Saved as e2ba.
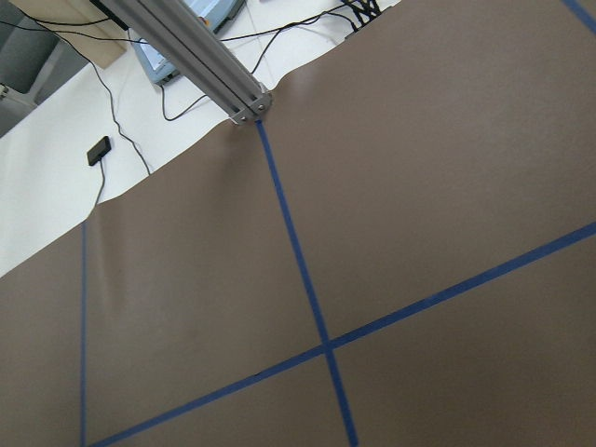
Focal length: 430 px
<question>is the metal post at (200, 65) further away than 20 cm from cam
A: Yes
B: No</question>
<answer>A</answer>
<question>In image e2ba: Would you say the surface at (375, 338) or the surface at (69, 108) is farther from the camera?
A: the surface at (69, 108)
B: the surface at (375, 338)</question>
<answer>A</answer>
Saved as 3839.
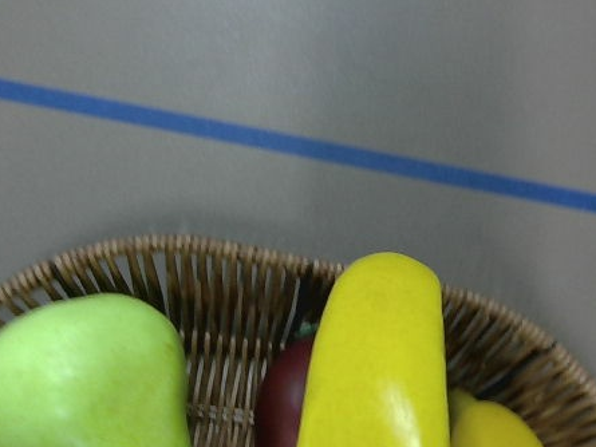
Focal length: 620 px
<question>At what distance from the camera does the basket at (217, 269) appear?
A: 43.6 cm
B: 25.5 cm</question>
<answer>B</answer>
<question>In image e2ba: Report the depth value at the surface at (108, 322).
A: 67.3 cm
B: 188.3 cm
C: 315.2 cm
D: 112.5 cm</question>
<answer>A</answer>
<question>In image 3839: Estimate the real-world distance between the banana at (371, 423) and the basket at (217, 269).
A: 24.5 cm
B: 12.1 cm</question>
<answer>B</answer>
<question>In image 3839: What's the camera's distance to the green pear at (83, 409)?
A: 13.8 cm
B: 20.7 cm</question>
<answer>B</answer>
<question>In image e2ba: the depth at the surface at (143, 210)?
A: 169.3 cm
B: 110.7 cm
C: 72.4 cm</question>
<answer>C</answer>
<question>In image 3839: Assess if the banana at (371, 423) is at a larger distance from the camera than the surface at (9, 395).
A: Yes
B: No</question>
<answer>B</answer>
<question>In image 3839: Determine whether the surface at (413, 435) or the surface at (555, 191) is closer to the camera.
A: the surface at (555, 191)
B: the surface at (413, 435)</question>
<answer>B</answer>
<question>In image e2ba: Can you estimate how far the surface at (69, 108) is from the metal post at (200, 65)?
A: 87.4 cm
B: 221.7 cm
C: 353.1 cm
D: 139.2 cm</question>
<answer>A</answer>
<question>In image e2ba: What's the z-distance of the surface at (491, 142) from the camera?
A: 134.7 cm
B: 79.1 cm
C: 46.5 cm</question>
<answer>C</answer>
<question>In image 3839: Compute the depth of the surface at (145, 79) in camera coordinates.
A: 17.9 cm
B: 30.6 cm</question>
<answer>B</answer>
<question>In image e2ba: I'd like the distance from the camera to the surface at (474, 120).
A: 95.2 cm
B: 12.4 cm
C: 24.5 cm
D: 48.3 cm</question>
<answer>D</answer>
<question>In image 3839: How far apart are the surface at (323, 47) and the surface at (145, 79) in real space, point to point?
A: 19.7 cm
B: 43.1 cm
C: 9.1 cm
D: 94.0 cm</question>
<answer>C</answer>
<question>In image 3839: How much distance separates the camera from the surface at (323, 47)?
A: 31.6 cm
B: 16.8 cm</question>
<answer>A</answer>
